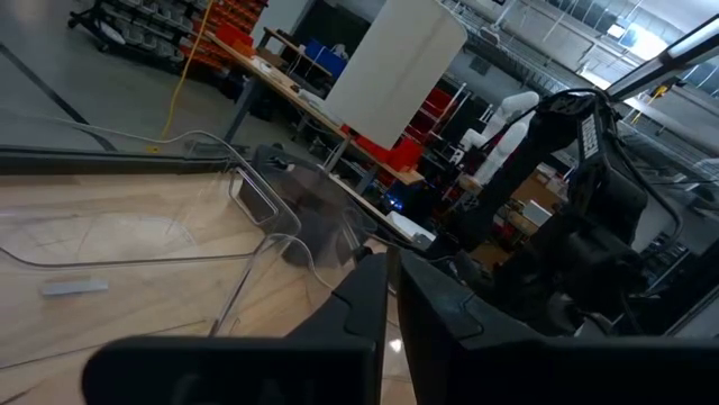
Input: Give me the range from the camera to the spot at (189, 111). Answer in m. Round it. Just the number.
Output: 3.3
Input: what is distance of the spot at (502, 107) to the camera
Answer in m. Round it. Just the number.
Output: 2.3
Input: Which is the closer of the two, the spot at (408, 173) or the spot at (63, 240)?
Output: spot at (63, 240)
